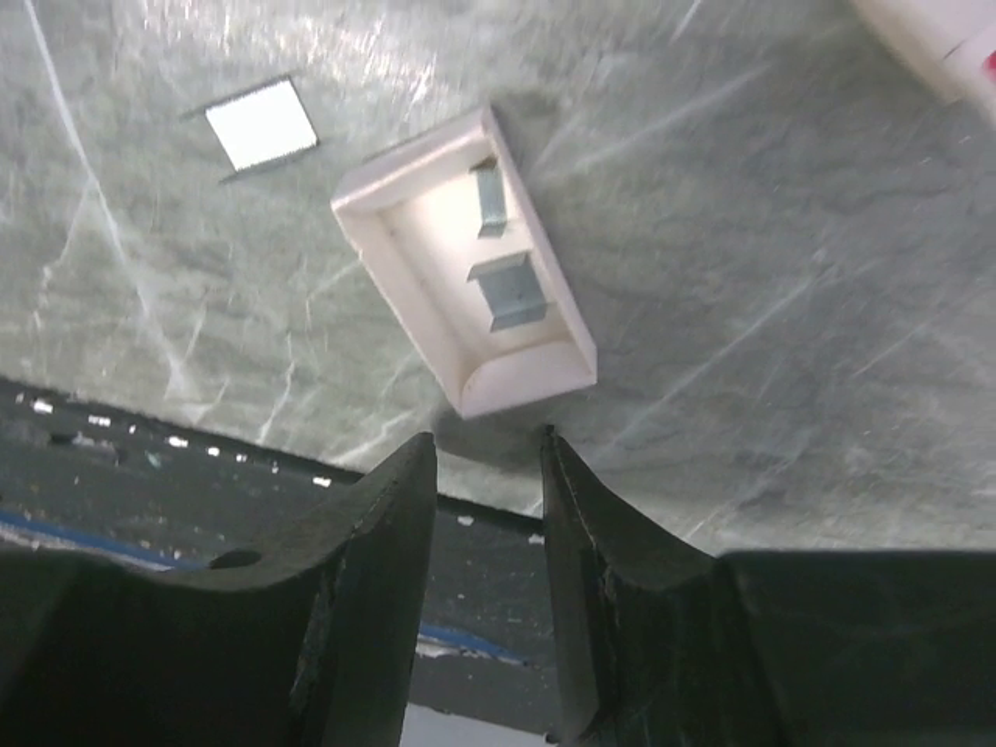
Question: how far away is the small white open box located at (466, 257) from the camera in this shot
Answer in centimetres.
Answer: Approximately 12.2 cm.

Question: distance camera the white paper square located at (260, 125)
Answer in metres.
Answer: Approximately 0.112 m.

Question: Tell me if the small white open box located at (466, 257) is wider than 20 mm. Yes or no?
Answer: Yes.

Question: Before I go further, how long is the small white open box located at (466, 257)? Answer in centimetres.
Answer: Approximately 5.5 cm.

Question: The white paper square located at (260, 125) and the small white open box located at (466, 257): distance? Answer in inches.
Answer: Approximately 1.8 in.

